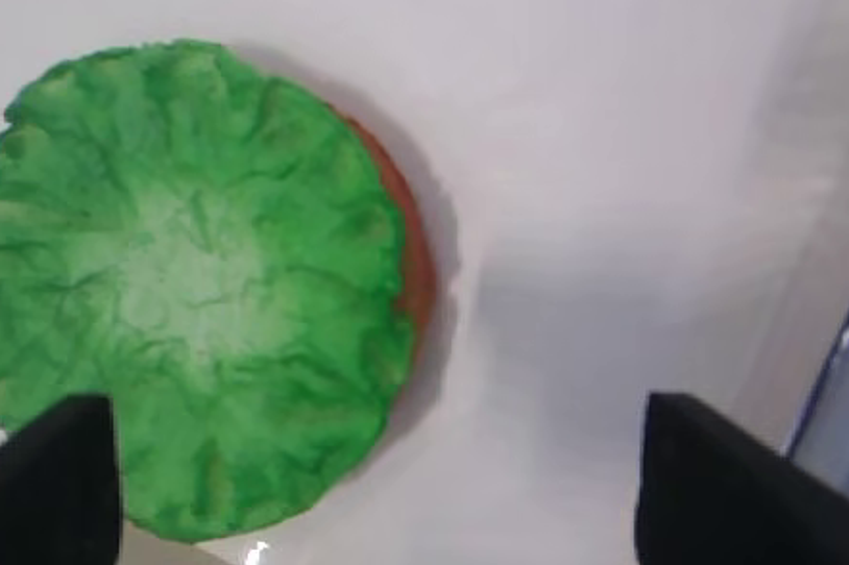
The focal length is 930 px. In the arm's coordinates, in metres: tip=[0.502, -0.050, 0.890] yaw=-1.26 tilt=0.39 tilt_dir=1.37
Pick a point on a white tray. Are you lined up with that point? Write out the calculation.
White tray: pixel (619, 47)
Going straight down, the gripper lands at: (526, 292)
Offset right in the picture ≈ 0.018 m
Offset up in the picture ≈ 0.056 m
Picture right, in the arm's axes = (cos(yaw), sin(yaw)) = (cos(-1.26), sin(-1.26)) = (0.306, -0.952)
Picture up, in the arm's axes = (-sin(yaw), cos(yaw)) = (0.952, 0.306)
Move = offset right * picture right + offset up * picture up = 0.018 * (0.306, -0.952) + 0.056 * (0.952, 0.306) = (0.059, 0.000) m
Goal = tip + move = (0.502, -0.050) + (0.059, 0.000) = (0.561, -0.050) m
Distance to move = sqrt(0.059^2 + 0.000^2) = 0.059 m
Lined up (within 0.02 m)? 0.059 >= 0.02, so no
